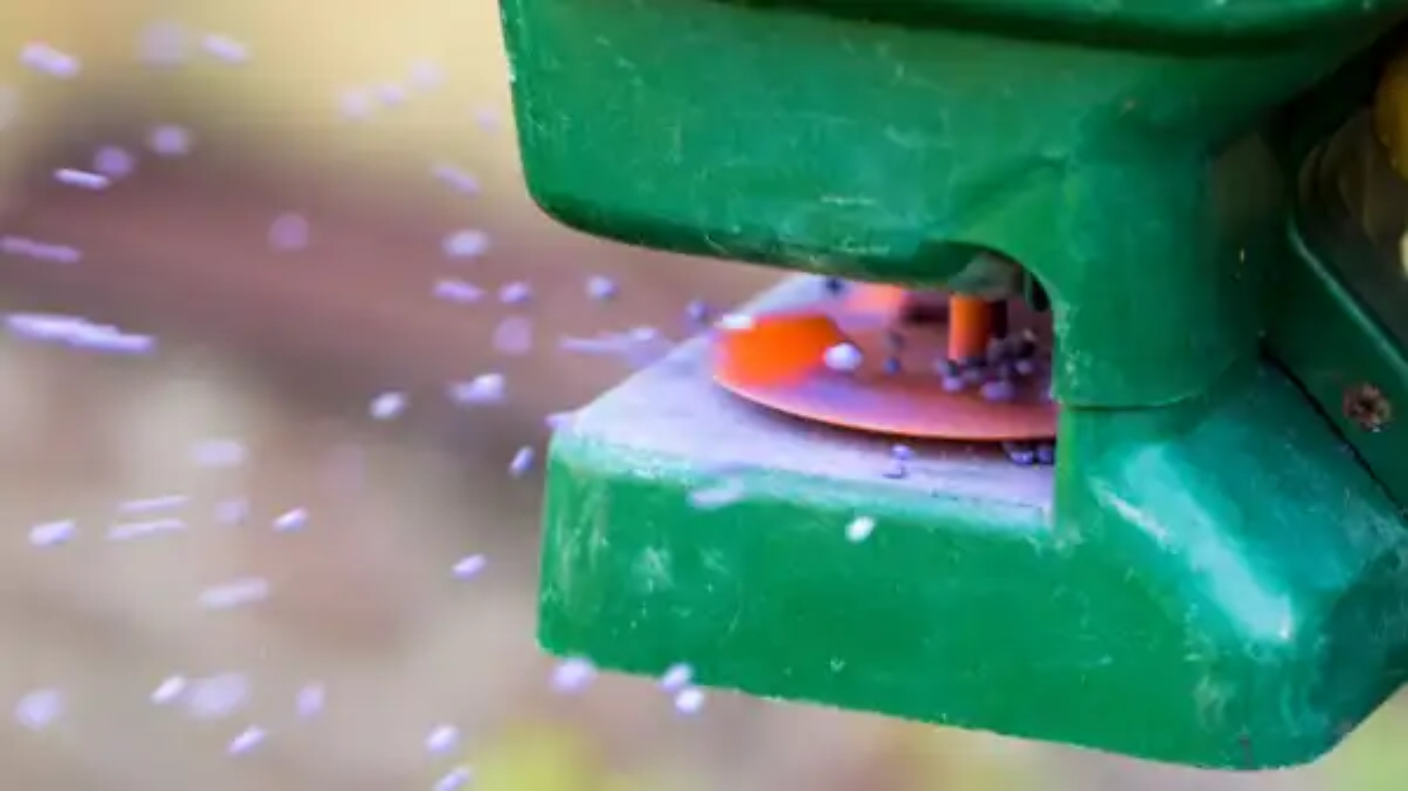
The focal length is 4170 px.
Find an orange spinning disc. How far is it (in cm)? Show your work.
Position in the image: (895, 369)
Edge pixels: (716, 350), (1050, 386)
Size in the image = sqrt((1050 - 716)^2 + (386 - 350)^2) = 336 px
Physical size ≈ 9.0 cm
Distance from the camera = focal length * physical size / size in the image = 4170 * 9.0 / 336 = 111.7 cm
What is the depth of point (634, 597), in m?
1.088
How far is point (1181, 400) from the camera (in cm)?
103.1
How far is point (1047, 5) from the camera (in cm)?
96.7
